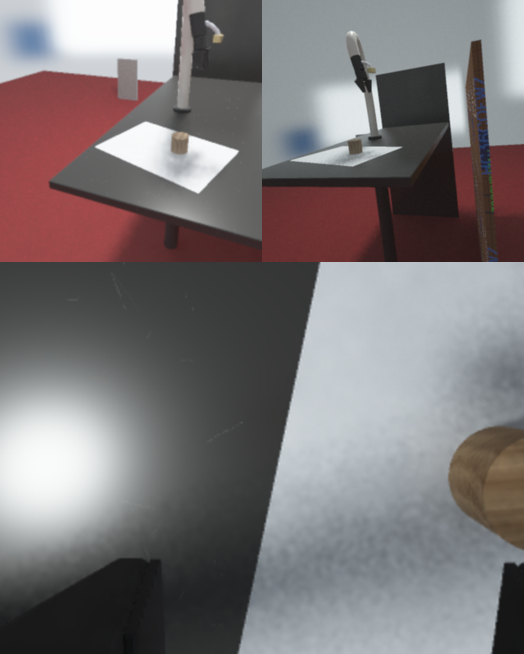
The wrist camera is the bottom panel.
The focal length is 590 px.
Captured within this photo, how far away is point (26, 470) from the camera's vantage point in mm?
369

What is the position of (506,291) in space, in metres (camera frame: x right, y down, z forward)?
(0.147, -0.101, 0.353)

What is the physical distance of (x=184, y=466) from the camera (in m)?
0.368

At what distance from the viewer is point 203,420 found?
0.364 meters

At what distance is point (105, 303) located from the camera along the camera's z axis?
35.6 centimetres

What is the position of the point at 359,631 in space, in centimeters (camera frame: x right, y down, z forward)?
(6.1, 10.8, 38.0)

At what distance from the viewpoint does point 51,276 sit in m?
0.354

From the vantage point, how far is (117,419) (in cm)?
36.5

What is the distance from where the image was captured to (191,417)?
0.364 m

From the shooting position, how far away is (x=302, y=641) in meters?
0.381

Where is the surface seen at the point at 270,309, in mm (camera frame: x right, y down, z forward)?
(5, -90, 356)

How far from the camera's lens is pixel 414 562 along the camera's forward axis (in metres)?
0.374
